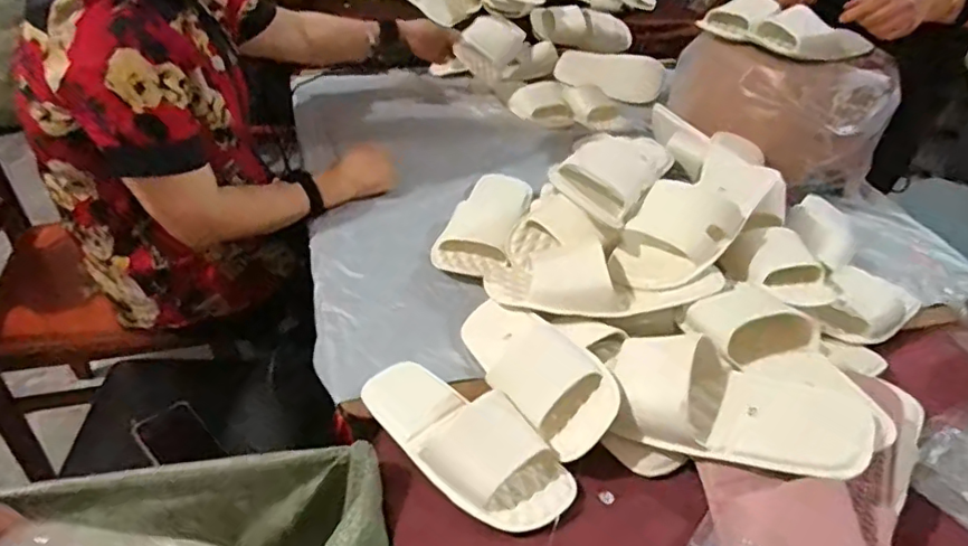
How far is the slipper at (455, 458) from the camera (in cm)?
60.5
